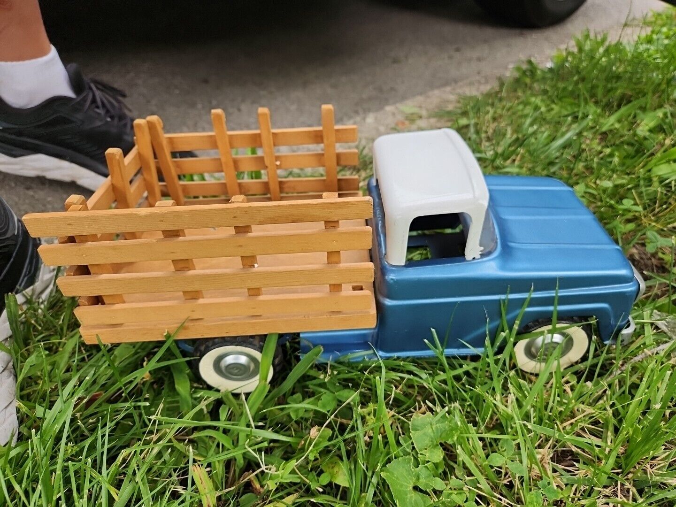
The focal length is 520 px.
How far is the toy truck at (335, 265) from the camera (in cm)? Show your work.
Endpoints: (42, 258), (601, 223)
Real size ≈ 30.9 cm
Size in pixels = √((601 - 42)² + (258 - 223)²) = 560 px
Distance = focal length · real size / size in pixels = 520 · 30.9 / 560 = 28.7 cm
